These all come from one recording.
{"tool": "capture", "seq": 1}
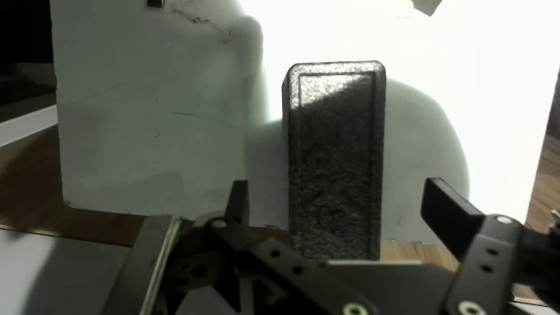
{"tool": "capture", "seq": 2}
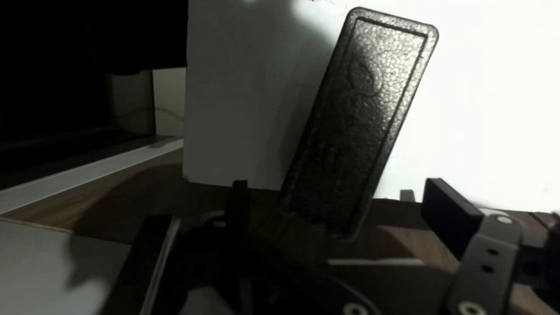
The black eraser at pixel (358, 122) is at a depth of 183 millimeters.
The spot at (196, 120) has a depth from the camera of 246 millimeters.
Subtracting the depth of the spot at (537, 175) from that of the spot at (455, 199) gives -50 millimeters.
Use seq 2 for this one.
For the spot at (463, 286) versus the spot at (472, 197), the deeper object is the spot at (472, 197).
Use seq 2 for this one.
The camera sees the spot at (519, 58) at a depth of 180 millimeters.
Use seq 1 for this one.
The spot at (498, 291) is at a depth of 74 millimeters.
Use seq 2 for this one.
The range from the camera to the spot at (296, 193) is 192 millimeters.
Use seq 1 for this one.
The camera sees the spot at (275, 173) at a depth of 205 millimeters.
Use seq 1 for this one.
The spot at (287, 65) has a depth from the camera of 192 millimeters.
